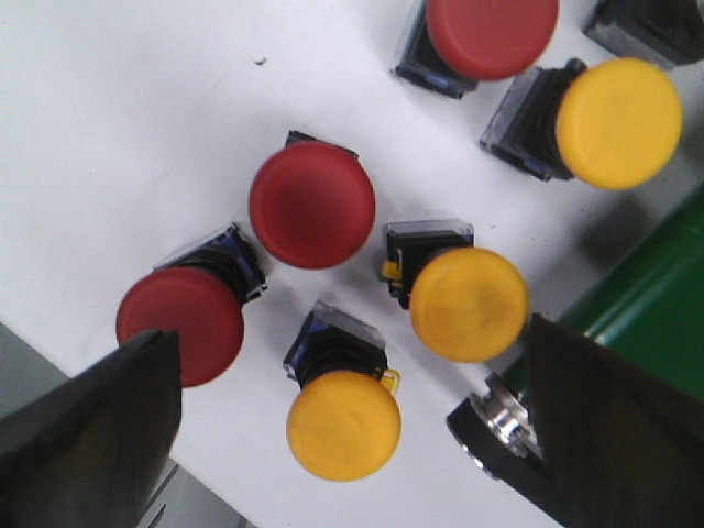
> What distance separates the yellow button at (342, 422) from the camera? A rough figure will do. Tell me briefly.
The distance between the lens and the yellow button at (342, 422) is 0.18 m.
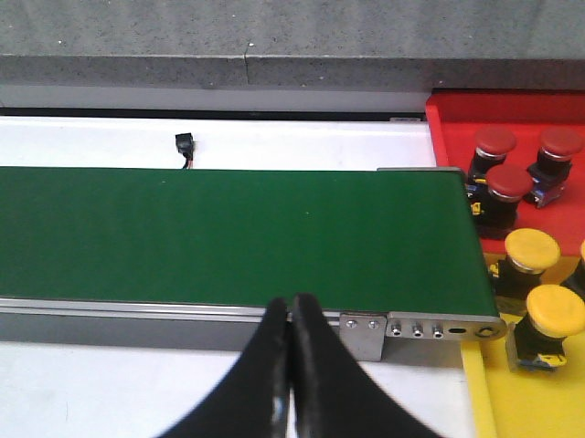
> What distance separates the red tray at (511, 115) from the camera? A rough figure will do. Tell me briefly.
The distance between the lens and the red tray at (511, 115) is 0.55 m.
